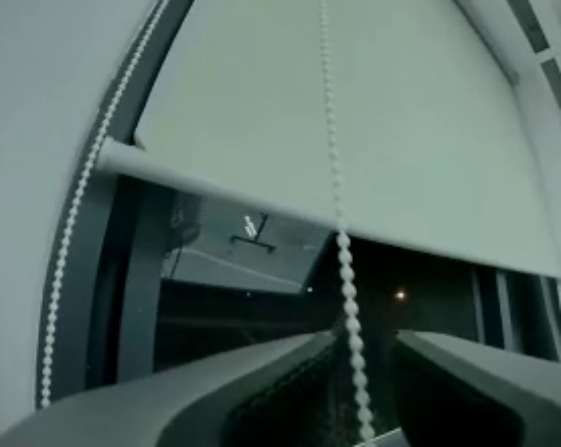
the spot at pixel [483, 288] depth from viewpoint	57.4 cm
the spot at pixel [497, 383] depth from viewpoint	5.7 cm
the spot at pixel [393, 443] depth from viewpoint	37.2 cm
